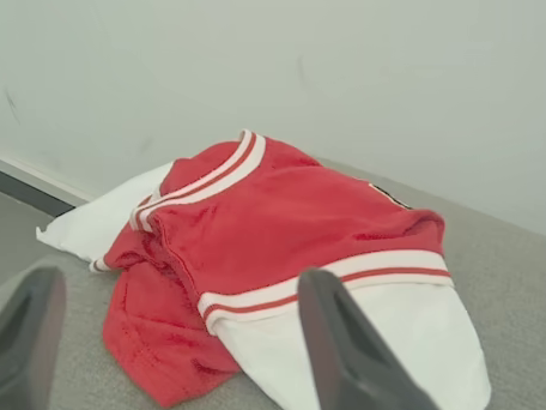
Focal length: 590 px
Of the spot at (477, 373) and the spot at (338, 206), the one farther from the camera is the spot at (338, 206).
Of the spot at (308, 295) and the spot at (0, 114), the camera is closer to the spot at (308, 295).
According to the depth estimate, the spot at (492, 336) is 349 mm from the camera.
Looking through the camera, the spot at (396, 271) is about 325 mm away.
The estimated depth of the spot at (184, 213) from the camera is 312 mm.
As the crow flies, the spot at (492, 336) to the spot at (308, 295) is 276 mm.
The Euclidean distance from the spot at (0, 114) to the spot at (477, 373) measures 857 mm.
